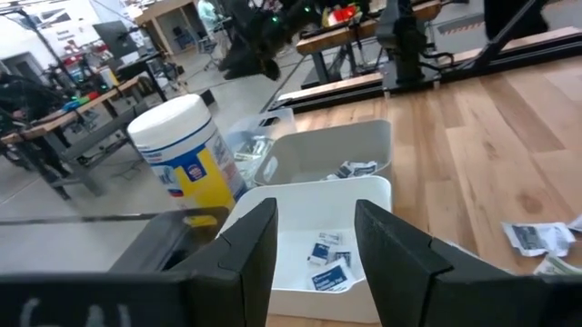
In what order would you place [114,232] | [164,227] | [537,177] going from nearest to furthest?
[537,177], [164,227], [114,232]

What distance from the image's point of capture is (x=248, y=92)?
4292mm

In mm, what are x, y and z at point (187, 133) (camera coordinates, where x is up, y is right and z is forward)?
(40, -131, 366)

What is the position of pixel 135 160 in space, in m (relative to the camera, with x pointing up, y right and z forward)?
(0.068, -1.907, 3.540)

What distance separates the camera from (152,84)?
12.765 feet

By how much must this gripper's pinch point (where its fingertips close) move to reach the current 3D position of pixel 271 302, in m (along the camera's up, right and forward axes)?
(-0.123, -0.032, 0.195)

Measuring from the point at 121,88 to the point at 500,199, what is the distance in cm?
383.1

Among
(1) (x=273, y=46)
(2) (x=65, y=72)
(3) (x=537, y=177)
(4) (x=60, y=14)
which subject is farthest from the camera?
(4) (x=60, y=14)

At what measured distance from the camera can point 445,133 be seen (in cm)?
50.2

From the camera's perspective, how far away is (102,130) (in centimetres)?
320.5

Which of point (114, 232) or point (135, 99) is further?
point (135, 99)

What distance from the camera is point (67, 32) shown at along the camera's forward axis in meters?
3.802

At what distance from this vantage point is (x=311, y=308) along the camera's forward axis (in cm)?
28.8

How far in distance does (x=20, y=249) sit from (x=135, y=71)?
2.224m

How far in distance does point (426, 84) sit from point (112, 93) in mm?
3502

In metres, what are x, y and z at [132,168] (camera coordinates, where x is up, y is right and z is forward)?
(-0.030, -1.884, 3.438)

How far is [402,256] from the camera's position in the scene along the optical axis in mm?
70

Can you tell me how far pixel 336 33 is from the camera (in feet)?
5.279

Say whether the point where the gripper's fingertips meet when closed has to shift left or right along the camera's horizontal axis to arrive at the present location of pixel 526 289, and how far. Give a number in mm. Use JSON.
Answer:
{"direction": "right", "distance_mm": 21}

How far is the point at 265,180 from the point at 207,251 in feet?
1.262

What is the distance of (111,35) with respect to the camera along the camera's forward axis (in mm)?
3523

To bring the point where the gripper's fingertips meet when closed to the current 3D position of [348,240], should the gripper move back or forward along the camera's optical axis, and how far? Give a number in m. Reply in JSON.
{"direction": "forward", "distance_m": 0.260}

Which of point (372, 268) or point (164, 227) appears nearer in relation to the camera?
point (372, 268)

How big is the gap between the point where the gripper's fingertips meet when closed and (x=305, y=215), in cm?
29.3

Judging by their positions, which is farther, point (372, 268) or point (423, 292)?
point (372, 268)

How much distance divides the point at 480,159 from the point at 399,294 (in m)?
0.425

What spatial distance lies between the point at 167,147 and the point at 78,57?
14.561ft
